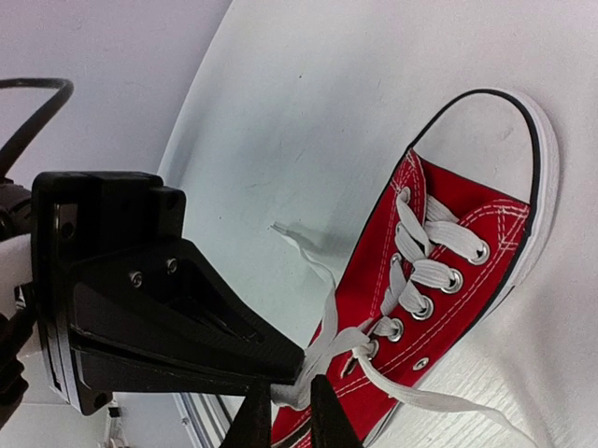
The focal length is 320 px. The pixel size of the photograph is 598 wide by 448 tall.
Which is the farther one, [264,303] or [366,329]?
[264,303]

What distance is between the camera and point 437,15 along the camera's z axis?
18.3 cm

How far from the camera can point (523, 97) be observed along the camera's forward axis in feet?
0.352

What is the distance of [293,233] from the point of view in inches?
10.43

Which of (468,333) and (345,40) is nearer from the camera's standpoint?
(468,333)

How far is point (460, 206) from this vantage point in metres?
0.124

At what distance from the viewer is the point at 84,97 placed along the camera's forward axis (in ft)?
1.536

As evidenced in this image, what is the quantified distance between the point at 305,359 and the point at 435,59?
19.9cm

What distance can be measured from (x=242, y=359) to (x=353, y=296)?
0.093 meters

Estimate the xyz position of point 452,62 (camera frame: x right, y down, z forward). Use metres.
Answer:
(0.104, -0.106, 0.173)

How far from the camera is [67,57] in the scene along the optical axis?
1.364ft

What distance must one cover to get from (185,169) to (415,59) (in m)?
0.386

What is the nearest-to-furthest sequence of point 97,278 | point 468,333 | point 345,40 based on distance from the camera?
point 97,278, point 468,333, point 345,40

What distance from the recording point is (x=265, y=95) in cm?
33.6

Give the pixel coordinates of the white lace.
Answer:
(322, 345)

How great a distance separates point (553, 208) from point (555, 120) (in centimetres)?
5.3

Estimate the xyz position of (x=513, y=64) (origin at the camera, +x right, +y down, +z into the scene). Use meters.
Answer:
(0.129, -0.093, 0.141)

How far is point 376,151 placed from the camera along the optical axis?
0.701ft
